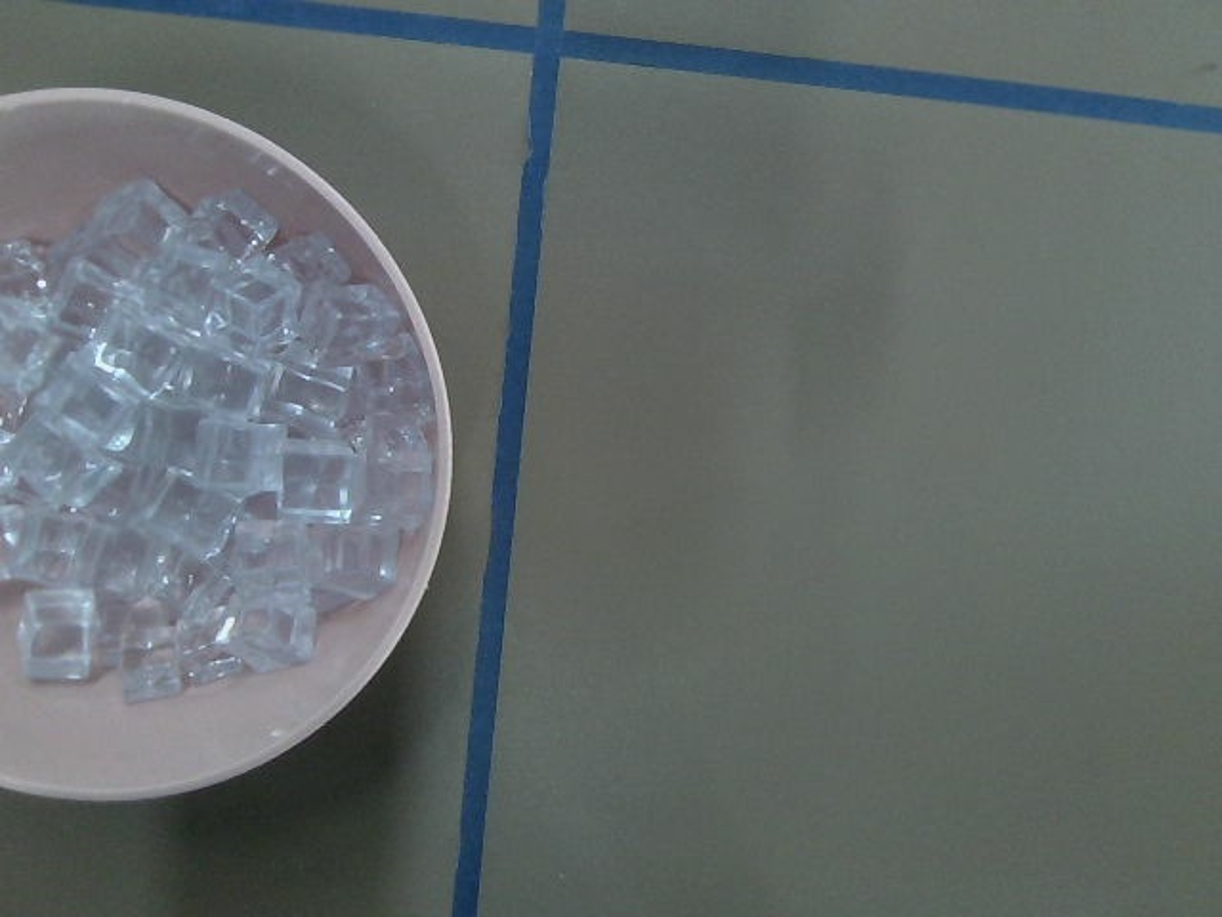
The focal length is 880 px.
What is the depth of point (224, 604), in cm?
30.5
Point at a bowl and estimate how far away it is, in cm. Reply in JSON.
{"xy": [73, 744], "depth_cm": 28.0}
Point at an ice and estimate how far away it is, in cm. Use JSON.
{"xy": [58, 629], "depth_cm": 30.1}
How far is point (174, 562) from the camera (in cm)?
30.0
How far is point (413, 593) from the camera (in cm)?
25.8
